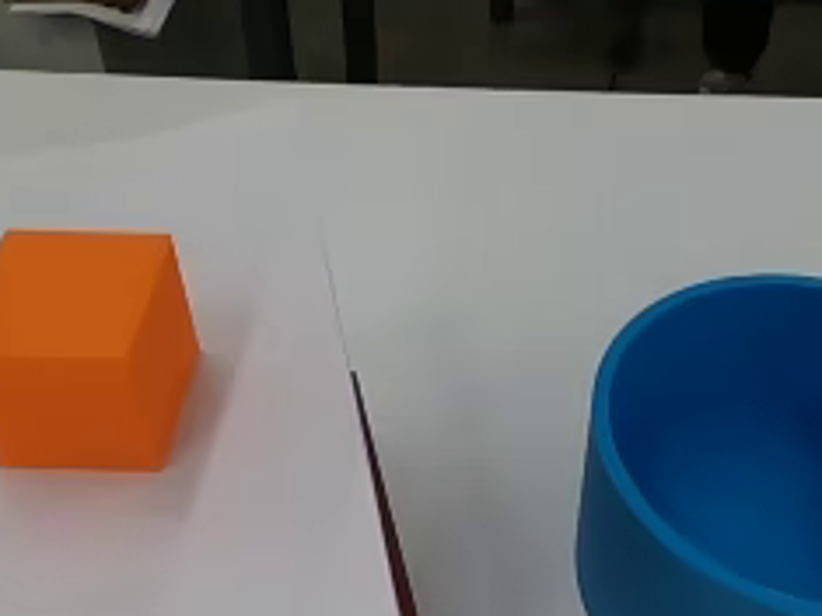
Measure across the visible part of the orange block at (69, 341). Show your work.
Actual size ≈ 6.8 cm
Endpoints: (69, 232), (69, 467)
Size in pixels = 467 - 232 = 235 px
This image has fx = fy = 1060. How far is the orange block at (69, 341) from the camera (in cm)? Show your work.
Depth = focal length × actual size / size in pixels = 1060 × 6.8 / 235 = 30.7 cm
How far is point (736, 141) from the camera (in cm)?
69.2
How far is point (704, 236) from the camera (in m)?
0.627
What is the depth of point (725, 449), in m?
0.510
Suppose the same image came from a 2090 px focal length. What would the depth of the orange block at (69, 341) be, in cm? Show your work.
Depth = focal length × actual size / size in pixels = 2090 × 6.8 / 235 = 60.5 cm
